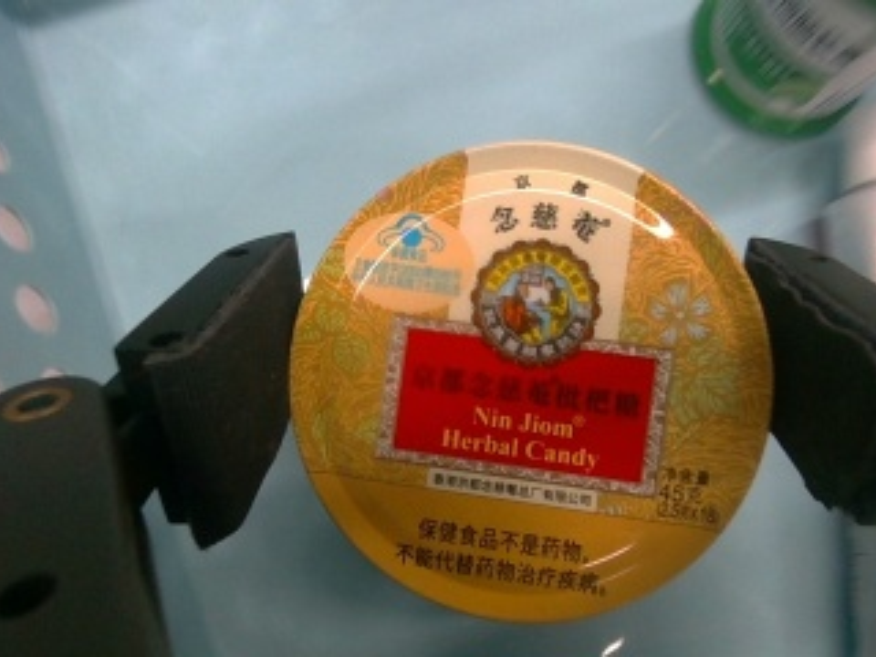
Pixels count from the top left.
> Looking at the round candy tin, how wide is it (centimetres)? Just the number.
6.0
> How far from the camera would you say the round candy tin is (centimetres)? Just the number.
7.2
